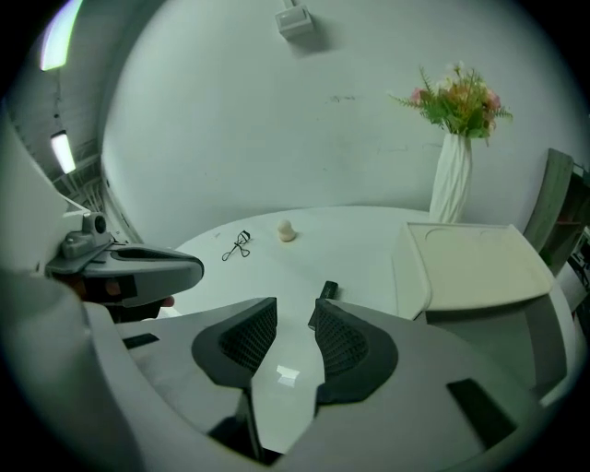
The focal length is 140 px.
Compare the depth of the surface at [210, 258] and the small black tube at pixel [327, 289]; which is closer to the camera?
the small black tube at pixel [327, 289]
Please verify whether the lens is less than 600 mm from the black eyelash curler at pixel [239, 244].
yep
I'm checking: the beige makeup sponge at pixel [288, 230] further than 500 mm from the camera?
nope
Is the distance from the camera to the surface at [326, 230] greater than the distance to the surface at [367, 270]?
yep
Need to know the nearer one: the surface at [300, 343] or the surface at [353, 164].
the surface at [300, 343]
Estimate, in the real 3D scene, the distance from the black eyelash curler at pixel [239, 244] to the small black tube at pixel [327, 289].
279 mm
What is the depth value of the surface at [237, 153]?
431 mm
How far does the camera sit from the surface at [403, 152]?
285 mm
